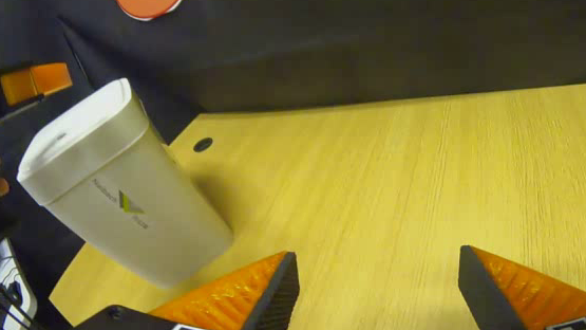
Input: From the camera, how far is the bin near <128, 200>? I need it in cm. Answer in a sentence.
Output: The image puts the bin near <128, 200> at a depth of 40.5 centimetres.
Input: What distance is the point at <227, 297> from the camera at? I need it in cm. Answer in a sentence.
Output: The depth of the point at <227, 297> is 12.1 centimetres.
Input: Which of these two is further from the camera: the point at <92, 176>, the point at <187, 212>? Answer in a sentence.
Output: Between the point at <92, 176> and the point at <187, 212>, the greater distance from the camera belongs to the point at <187, 212>.
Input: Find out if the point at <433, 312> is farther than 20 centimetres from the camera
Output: yes
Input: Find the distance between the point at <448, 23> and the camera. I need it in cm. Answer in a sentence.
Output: By my estimate, the point at <448, 23> is 44.4 centimetres from the camera.
